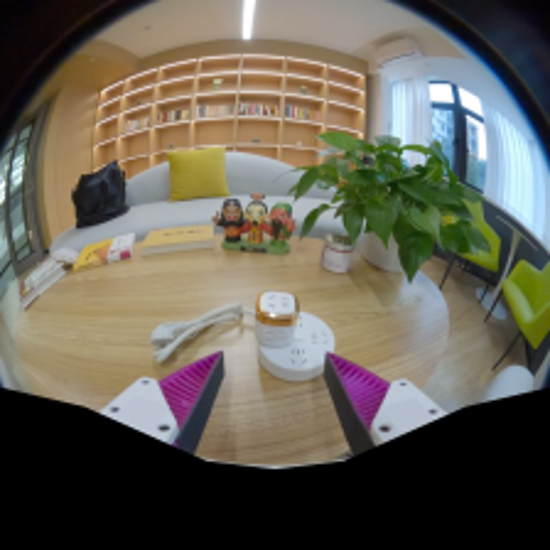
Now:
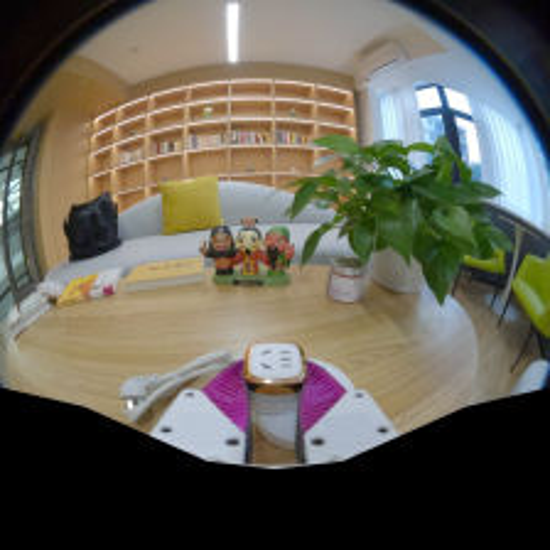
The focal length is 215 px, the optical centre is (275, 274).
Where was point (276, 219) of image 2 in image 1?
[281, 194]
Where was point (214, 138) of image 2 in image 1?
[222, 109]
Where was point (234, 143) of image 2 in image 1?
[242, 114]
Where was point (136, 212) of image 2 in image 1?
[143, 179]
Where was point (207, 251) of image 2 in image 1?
[219, 221]
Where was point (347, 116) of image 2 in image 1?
[357, 97]
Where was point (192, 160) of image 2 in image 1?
[199, 129]
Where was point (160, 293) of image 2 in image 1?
[175, 256]
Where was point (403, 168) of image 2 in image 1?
[397, 165]
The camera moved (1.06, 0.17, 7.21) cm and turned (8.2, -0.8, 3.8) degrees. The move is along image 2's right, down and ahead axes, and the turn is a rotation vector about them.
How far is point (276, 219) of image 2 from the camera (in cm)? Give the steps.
In image 1: (281, 194)
Lens distortion: small
With the camera's turn undone = (281, 194) rotated by (-8.2, 0.8, -3.8) degrees = (280, 227)
Disparity in y = 227 − 219 = 8 px, too small to triangulate
Estimated depth ≈ 140.2 cm
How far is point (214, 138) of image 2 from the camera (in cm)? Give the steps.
In image 1: (222, 109)
Lens distortion: too large to triangulate
Estimated depth ≈ 229.9 cm
